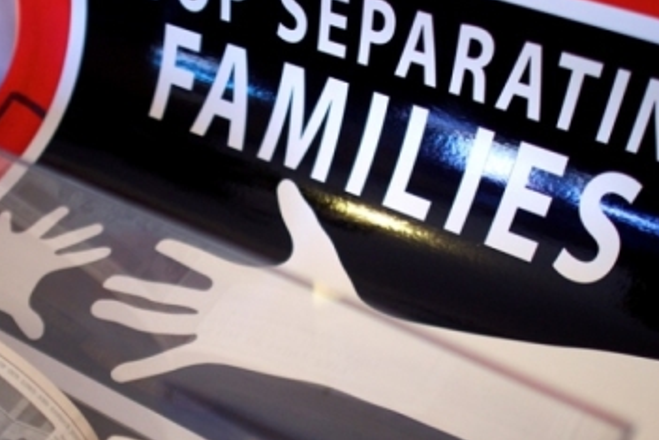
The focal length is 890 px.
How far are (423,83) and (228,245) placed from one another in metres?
0.20

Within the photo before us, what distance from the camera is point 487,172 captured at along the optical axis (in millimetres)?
623

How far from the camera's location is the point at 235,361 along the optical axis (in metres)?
0.63

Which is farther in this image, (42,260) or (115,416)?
(42,260)

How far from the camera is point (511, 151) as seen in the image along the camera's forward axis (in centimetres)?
61

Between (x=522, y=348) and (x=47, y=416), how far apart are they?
1.07 feet

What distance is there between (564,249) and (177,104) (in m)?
0.33

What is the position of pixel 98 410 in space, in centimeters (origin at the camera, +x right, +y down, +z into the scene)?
(-16, 13, 59)

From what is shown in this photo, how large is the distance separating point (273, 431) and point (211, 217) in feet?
0.68

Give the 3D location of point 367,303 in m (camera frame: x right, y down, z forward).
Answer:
(0.03, 0.06, 0.67)

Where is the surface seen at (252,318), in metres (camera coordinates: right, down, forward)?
(-0.06, 0.07, 0.65)

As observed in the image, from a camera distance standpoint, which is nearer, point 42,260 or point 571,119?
point 571,119

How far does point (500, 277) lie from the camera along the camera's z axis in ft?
2.09

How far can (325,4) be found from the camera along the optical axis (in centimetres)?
63

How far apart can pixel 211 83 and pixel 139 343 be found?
0.70 ft

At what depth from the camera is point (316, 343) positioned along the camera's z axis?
640 mm

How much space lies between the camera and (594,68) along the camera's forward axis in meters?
0.56

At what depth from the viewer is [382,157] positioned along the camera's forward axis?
2.17ft

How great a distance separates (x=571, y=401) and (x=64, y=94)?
49 cm

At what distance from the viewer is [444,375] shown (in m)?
0.62
